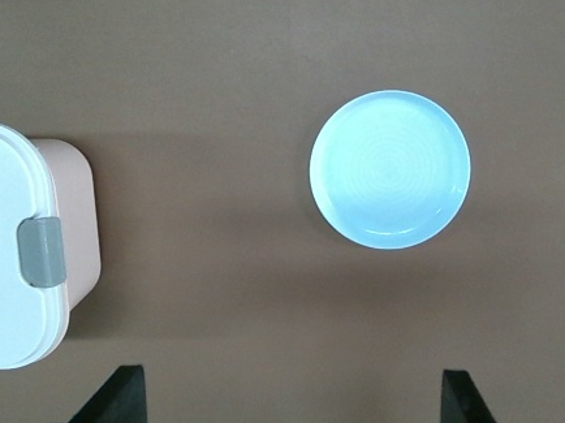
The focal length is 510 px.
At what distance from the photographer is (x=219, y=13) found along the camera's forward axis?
572mm

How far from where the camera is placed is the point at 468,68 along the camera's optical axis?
0.554 metres

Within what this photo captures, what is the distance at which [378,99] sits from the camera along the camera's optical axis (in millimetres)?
561

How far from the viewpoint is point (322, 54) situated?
569mm

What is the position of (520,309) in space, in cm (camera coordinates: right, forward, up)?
(29.7, 60.5, -12.2)

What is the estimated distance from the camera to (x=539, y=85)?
54.8 cm

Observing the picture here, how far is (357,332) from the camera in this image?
63.4 centimetres

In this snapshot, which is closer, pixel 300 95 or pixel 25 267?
pixel 25 267

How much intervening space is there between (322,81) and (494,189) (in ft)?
0.788

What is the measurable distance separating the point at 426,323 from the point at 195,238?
30.5 cm

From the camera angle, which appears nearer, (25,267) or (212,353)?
(25,267)

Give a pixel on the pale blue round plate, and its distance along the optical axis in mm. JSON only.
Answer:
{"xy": [389, 169], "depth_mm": 581}

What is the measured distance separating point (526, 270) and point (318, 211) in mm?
266

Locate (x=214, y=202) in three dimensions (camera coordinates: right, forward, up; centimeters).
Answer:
(-8.1, 61.9, 1.1)

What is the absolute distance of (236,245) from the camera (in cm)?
62.7

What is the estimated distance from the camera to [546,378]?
2.034 ft

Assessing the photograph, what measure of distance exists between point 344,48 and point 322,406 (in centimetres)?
45.1

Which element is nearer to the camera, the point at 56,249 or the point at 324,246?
the point at 56,249
